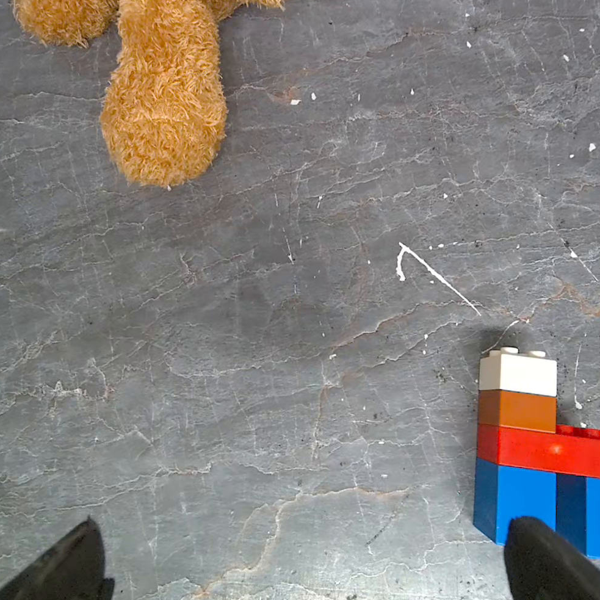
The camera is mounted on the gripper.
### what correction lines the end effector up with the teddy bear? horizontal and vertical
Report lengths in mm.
Left 85 millimeters; up 78 millimeters.

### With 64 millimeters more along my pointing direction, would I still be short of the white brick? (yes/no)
Yes.

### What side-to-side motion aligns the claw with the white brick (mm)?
Right 122 millimeters.

